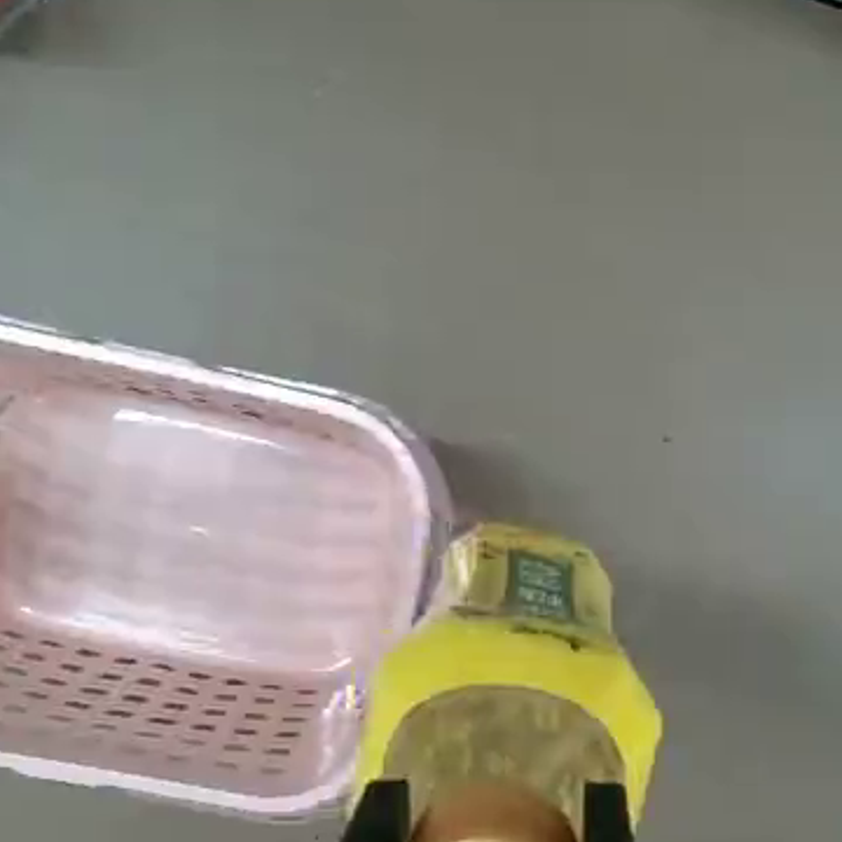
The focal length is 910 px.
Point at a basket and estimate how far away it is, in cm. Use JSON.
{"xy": [92, 562], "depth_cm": 56.0}
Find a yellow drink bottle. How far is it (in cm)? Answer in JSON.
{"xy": [508, 702], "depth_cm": 17.2}
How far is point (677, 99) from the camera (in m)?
0.576
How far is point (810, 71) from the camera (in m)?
0.584
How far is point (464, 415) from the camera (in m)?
0.580
